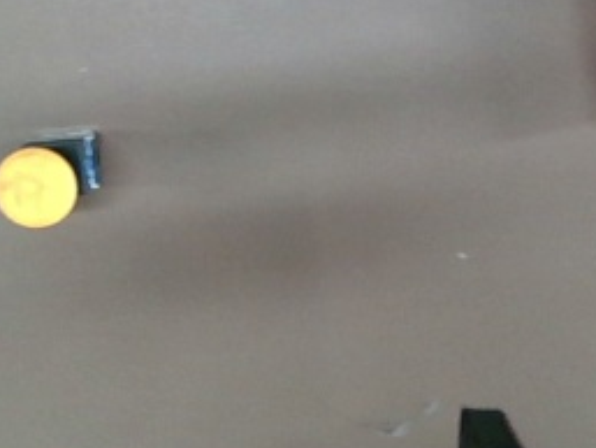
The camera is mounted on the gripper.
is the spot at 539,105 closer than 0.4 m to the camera no
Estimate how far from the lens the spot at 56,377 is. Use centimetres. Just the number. 53.1
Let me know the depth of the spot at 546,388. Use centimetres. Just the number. 54.6
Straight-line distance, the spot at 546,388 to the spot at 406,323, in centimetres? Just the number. 9.2
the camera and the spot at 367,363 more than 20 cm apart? yes
